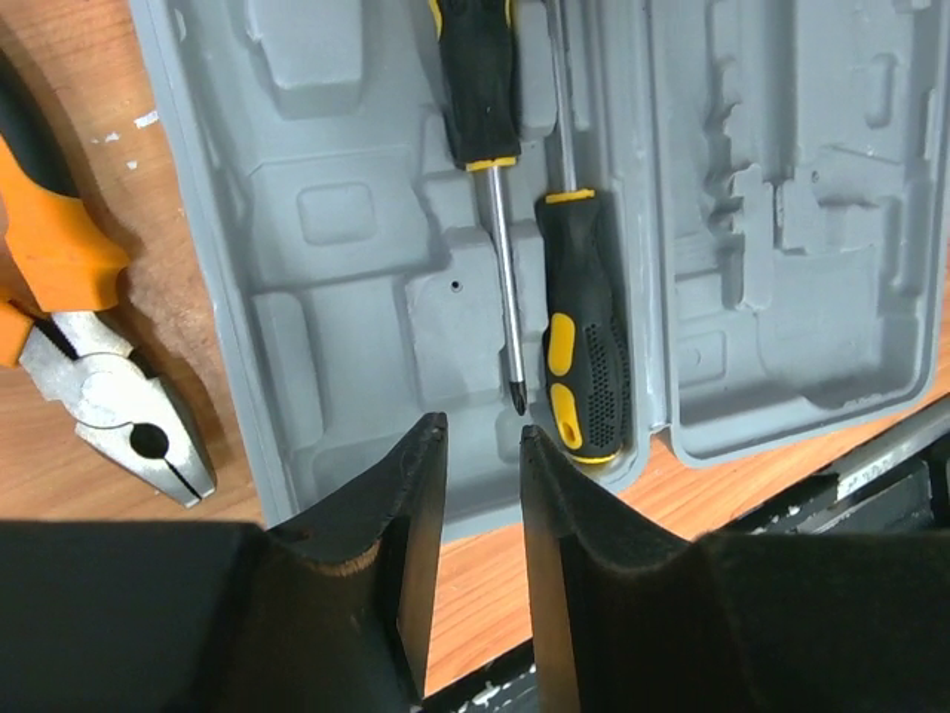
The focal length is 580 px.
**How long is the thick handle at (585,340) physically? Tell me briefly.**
close to 3.3 inches

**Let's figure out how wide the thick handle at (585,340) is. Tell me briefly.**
0.9 inches, roughly.

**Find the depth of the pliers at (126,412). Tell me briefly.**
Roughly 5.8 inches.

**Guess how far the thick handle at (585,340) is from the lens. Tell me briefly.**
About 6.8 inches.

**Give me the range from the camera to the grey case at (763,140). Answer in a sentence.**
It's 7.5 inches away.

